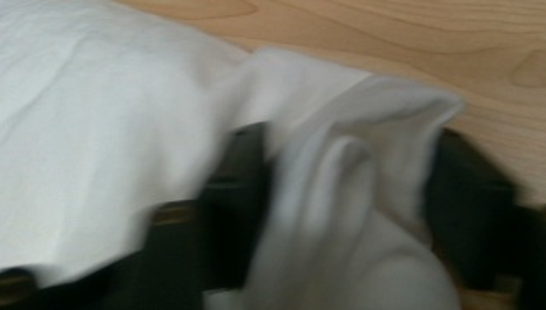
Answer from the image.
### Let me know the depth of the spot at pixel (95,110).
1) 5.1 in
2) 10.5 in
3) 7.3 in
1)

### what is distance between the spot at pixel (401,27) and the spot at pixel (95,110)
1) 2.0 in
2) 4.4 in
2)

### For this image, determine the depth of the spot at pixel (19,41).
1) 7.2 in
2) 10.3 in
1)

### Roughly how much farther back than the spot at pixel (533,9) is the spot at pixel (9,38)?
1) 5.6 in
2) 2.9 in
2)

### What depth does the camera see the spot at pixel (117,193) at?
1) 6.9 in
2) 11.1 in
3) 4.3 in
3)

